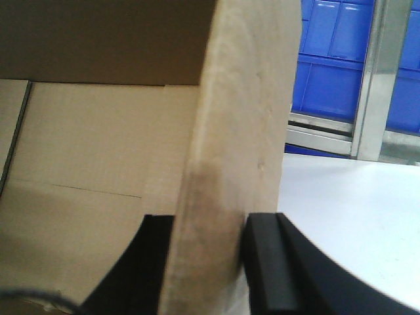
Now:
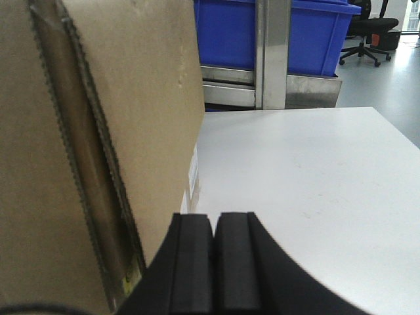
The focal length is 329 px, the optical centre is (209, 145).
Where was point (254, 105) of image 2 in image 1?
[349, 154]
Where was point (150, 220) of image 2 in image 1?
hidden
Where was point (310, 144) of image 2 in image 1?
[396, 205]
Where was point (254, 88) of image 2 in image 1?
[351, 139]
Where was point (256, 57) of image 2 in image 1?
[357, 117]
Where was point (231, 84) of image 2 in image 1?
[330, 133]
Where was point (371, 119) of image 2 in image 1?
out of view
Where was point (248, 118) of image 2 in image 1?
[342, 167]
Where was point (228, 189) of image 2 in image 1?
[321, 239]
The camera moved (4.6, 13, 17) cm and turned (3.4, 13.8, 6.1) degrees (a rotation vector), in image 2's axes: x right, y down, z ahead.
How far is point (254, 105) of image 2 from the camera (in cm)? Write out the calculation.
Match in image 1: (349, 154)
Lens distortion: small
Corrected for the turn = (349, 154) rotated by (-3.4, -13.8, -6.1) degrees = (264, 162)
Shift in y = 162 - 105 = 57 px
Pixels from centre = 162 - 145 = 17 px
Depth = (focal length * move down - pixels from centre * move ahead) / shift = (329 * 13 - 17 * 17) / 57 = (4277 - 289) / 57 = 3988 / 57 = 70.0 cm
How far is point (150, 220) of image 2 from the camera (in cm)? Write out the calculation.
Match in image 1: hidden, so can't triangulate
Depth: about 17.0 cm
